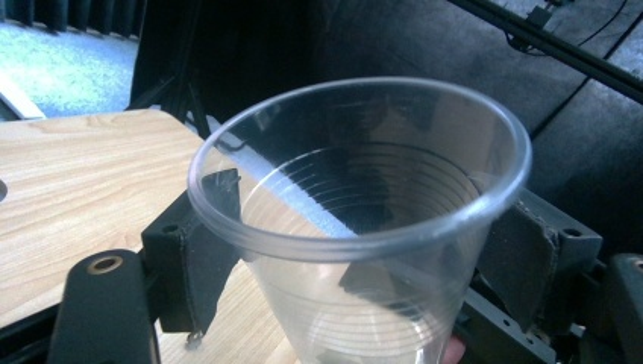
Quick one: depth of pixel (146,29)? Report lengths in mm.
Pixel (146,29) sits about 1173 millimetres away.
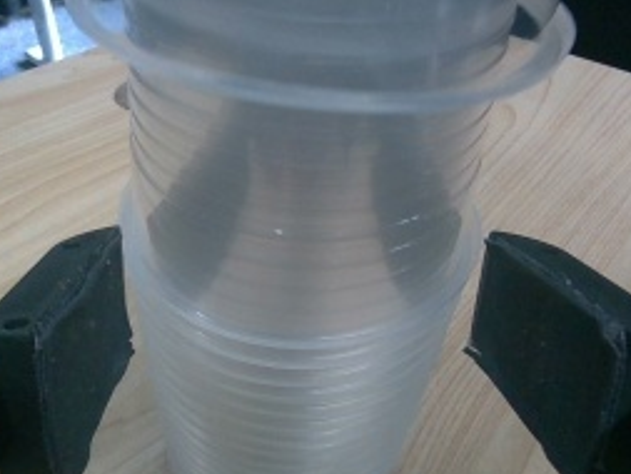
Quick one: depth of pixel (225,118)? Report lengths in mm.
Pixel (225,118) sits about 72 millimetres away.
